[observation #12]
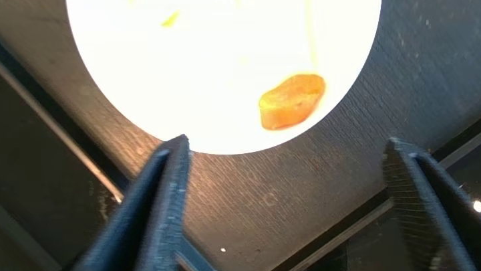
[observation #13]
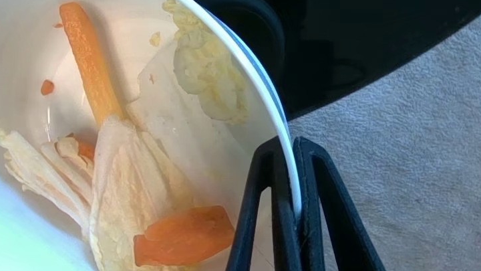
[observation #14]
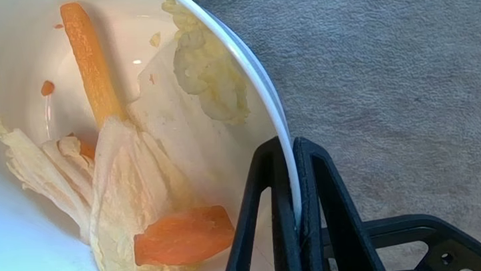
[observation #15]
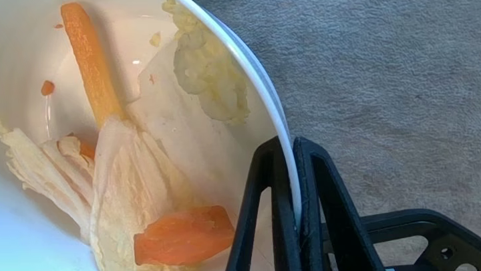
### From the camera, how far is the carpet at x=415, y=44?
69.3 cm

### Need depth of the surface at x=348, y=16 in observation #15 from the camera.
69.5 cm

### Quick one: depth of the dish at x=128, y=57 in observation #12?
19.6 cm

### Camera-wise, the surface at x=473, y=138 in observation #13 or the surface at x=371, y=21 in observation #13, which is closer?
the surface at x=371, y=21 in observation #13

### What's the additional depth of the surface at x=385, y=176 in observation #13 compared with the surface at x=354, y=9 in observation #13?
49.0 cm

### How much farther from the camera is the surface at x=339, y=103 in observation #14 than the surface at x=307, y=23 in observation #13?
47.2 cm

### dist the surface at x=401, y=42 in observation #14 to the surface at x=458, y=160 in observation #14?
23.5 cm

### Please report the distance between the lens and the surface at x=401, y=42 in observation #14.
69.6 cm

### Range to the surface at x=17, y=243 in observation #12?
26.2 cm

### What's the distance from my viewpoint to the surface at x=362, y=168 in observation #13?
75.3 cm

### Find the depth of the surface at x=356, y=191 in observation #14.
78.3 cm

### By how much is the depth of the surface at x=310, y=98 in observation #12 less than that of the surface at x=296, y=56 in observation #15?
55.0 cm

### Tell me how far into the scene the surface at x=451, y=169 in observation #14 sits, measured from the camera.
74.8 cm

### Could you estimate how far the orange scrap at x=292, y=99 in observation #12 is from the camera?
18.5 cm

